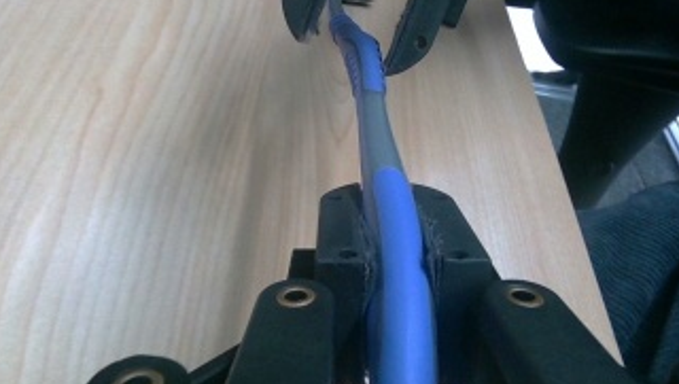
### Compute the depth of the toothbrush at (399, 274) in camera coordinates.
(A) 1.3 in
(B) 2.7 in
(B)

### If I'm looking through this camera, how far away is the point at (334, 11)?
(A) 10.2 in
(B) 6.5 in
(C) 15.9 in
(B)

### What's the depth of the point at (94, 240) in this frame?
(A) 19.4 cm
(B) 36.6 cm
(A)

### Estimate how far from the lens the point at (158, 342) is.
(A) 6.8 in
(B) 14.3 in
(A)

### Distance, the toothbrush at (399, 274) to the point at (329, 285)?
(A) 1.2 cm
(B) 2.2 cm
(A)

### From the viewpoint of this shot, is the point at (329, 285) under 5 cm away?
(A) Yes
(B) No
(B)

